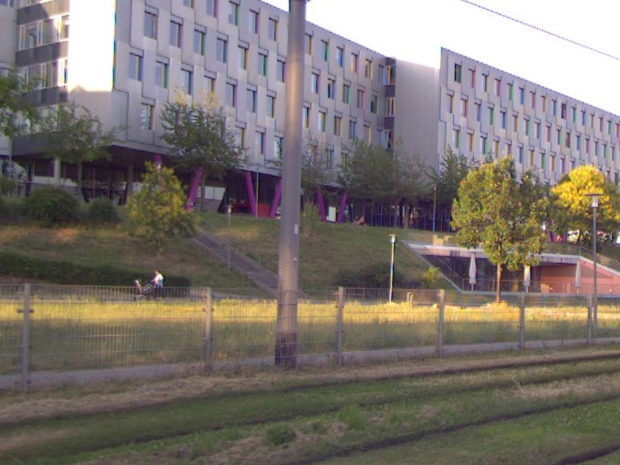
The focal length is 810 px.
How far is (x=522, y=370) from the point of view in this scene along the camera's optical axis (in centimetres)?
1200

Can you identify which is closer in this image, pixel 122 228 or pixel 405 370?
pixel 405 370

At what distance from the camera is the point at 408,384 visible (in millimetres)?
10372

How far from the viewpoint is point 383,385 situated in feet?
34.0

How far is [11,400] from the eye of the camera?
8.81 metres

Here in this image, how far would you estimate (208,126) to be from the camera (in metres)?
70.8

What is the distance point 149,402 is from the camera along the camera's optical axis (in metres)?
8.76

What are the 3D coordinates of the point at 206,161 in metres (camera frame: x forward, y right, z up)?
(71.38, -8.58, 5.77)

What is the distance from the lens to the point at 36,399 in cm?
890

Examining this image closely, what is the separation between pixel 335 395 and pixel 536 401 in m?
2.34

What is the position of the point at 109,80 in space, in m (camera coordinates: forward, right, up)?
(68.34, -15.74, 11.69)

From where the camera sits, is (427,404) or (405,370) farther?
(405,370)

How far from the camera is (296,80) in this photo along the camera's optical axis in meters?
13.0

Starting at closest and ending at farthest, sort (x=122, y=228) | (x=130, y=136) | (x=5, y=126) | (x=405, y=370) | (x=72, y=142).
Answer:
(x=405, y=370), (x=5, y=126), (x=122, y=228), (x=72, y=142), (x=130, y=136)

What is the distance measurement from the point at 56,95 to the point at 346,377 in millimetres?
59981

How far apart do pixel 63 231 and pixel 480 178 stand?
26889 millimetres

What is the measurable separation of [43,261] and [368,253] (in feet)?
85.7

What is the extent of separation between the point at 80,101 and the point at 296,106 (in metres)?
54.3

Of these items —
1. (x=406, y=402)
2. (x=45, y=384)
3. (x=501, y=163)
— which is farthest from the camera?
(x=501, y=163)

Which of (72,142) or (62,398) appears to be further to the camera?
(72,142)

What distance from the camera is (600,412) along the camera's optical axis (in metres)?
8.26

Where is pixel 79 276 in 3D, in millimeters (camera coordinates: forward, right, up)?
(48727, -13050, -2487)

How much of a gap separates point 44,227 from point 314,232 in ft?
69.1
